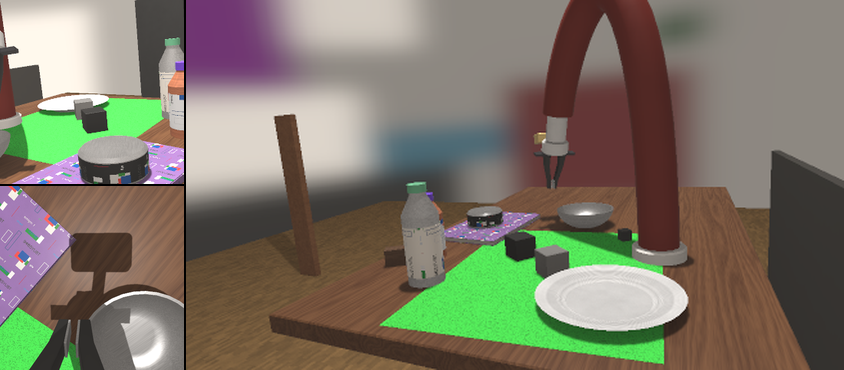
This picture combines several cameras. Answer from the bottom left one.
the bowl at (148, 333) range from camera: 19.0cm.
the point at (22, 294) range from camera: 18.3cm.
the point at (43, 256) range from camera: 17.6cm.
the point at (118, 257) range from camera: 18.3cm.
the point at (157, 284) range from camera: 18.6cm.
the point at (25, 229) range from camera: 17.3cm.
